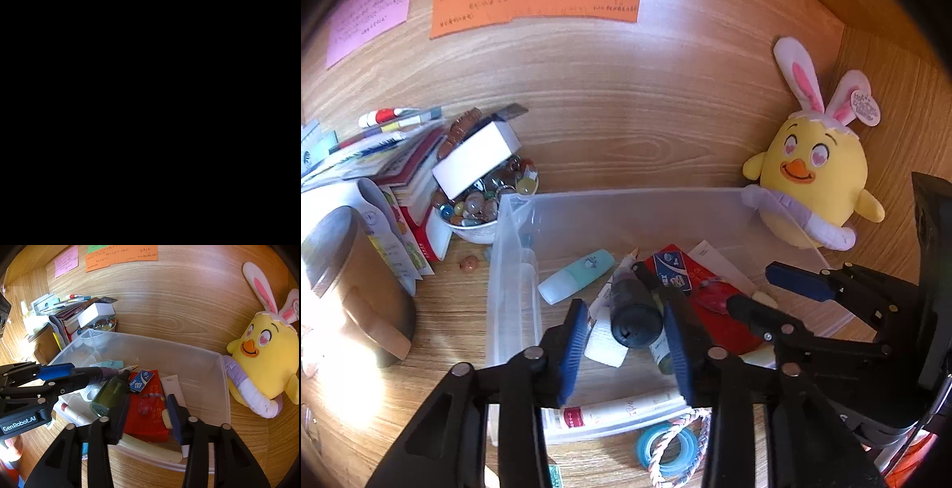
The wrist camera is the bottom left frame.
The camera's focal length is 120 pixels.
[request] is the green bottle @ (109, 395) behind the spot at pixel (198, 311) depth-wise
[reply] nope
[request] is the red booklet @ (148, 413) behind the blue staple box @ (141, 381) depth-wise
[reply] nope
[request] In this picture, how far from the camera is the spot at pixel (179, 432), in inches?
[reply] 2.8 in
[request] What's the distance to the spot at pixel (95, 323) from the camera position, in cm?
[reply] 25.4 cm
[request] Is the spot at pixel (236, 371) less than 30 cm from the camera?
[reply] yep
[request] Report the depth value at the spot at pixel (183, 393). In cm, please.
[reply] 19.0 cm
